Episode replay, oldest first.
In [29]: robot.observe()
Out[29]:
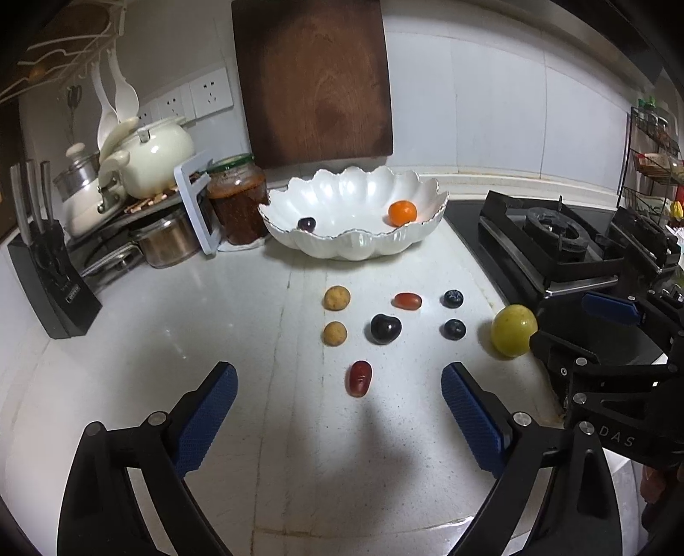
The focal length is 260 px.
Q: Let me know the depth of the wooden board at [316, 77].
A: 348 millimetres
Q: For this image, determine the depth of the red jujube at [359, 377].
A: 205 millimetres
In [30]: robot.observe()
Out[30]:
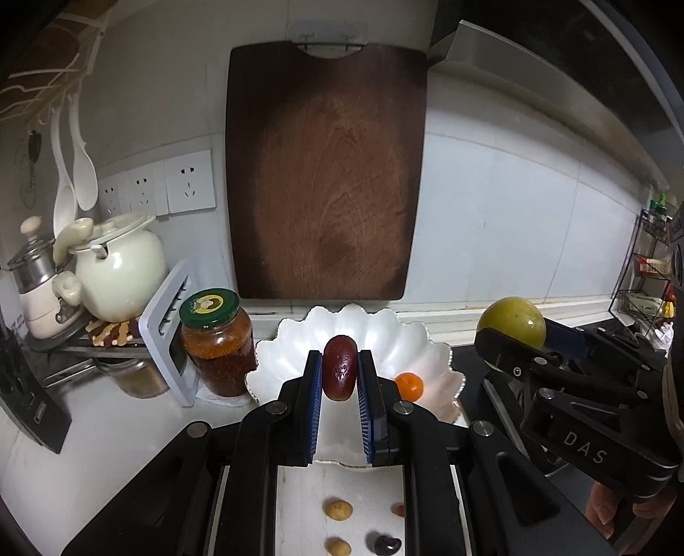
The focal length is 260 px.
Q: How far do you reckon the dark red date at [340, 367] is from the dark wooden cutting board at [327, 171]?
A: 279 millimetres
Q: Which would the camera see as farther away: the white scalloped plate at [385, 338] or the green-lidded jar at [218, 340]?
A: the white scalloped plate
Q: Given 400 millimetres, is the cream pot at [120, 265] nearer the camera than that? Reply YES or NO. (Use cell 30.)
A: YES
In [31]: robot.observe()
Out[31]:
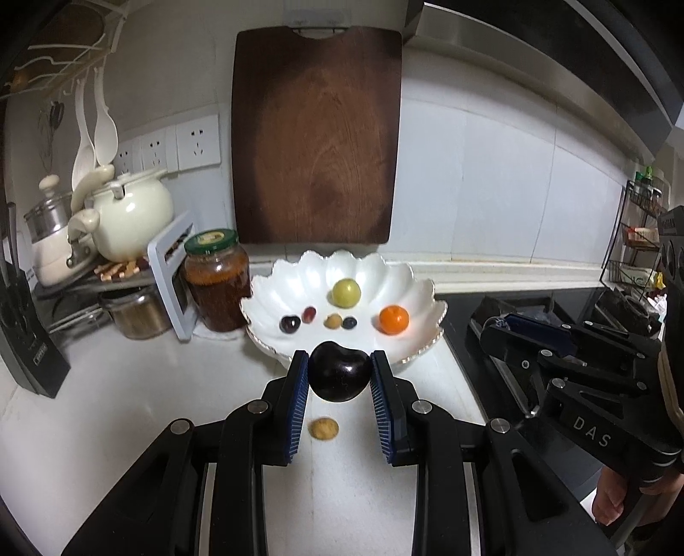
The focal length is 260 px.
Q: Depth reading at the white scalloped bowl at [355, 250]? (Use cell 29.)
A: 297 millimetres
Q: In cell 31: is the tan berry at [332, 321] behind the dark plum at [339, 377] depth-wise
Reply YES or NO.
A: YES
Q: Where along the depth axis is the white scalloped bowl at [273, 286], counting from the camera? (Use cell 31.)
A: 414 millimetres
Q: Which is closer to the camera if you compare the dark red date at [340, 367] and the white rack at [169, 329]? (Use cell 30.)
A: the dark red date
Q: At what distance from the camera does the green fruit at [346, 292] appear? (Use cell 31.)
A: 421 millimetres
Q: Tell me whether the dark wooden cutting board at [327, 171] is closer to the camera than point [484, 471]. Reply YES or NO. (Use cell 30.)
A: NO
